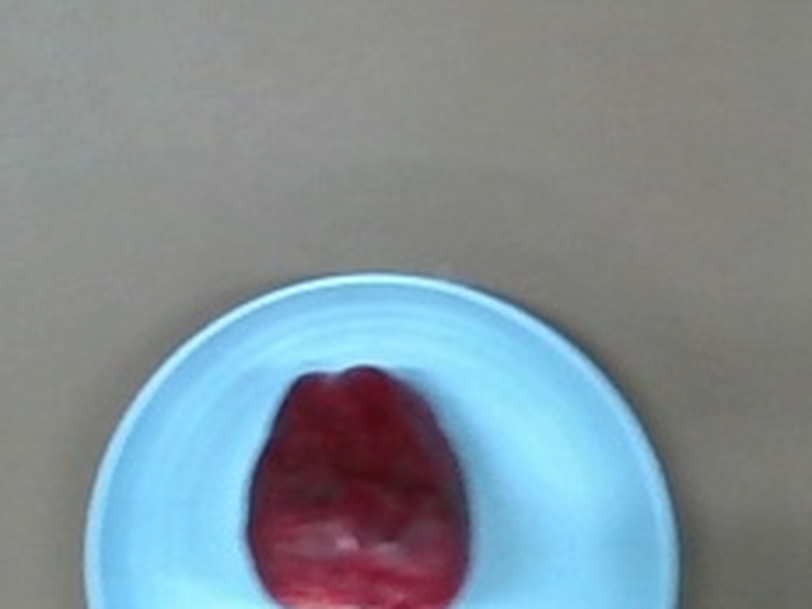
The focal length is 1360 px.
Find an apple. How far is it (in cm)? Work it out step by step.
Location: (362, 505)
Edge pixels: (250, 497), (463, 497)
Apparent size = 463 - 250 = 213 px
Physical size ≈ 6.6 cm
Depth = focal length × physical size / apparent size = 1360 × 6.6 / 213 = 42.1 cm
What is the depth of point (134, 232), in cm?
48.4
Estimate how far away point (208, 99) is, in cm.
48.1
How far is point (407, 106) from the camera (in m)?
0.478
